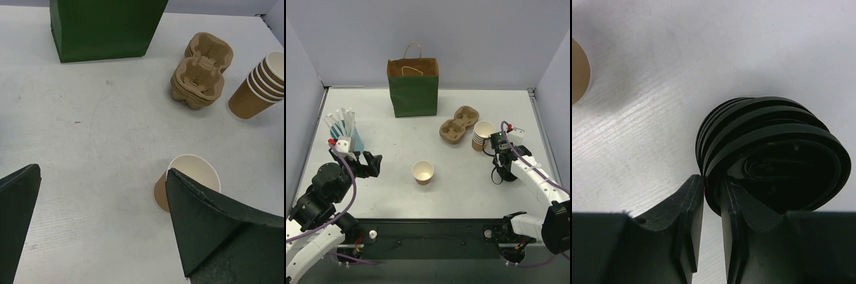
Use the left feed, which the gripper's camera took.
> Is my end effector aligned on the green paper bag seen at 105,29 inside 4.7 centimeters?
No
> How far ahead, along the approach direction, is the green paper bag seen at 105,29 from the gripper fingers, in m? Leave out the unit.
0.394
